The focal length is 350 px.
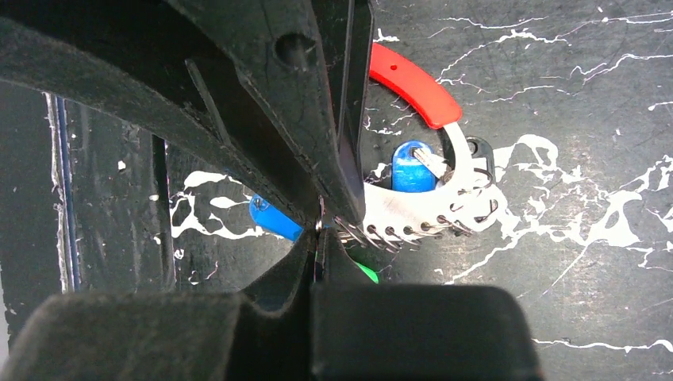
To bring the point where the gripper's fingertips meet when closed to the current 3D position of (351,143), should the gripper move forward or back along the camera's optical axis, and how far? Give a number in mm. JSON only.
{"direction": "back", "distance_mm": 31}

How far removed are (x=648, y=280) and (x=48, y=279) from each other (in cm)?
34.4

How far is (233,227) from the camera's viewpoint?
20.0cm

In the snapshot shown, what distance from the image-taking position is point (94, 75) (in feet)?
0.201

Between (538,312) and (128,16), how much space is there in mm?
204

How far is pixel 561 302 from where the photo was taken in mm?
173

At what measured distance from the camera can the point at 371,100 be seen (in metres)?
0.184

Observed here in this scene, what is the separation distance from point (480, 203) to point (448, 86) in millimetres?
62

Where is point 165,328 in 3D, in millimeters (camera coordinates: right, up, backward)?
(-16, -12, -31)

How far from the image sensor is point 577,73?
0.167 m

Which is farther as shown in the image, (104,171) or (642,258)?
(104,171)

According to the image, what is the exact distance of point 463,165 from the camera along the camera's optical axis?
6.50 inches

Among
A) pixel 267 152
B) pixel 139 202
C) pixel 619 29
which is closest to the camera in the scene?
pixel 267 152

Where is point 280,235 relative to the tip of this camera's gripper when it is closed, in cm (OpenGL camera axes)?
(-2.2, -0.4, -3.1)

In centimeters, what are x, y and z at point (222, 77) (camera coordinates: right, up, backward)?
(-2.6, 2.6, -7.7)

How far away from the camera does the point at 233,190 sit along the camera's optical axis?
199 mm

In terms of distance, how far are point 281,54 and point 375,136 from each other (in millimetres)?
125

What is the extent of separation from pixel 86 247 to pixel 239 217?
11.0 centimetres

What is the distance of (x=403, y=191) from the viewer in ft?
0.554

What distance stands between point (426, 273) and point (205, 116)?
0.471ft

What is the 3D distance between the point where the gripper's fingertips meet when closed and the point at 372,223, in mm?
33

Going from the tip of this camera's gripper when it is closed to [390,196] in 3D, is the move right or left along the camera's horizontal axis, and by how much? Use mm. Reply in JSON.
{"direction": "right", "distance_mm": 34}

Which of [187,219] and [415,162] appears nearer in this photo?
[415,162]

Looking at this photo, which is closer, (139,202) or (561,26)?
(561,26)

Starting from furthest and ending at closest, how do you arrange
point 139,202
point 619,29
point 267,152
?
point 139,202 → point 619,29 → point 267,152

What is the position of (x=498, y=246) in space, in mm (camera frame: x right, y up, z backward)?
(83, -27, -177)

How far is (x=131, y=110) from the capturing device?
0.250ft
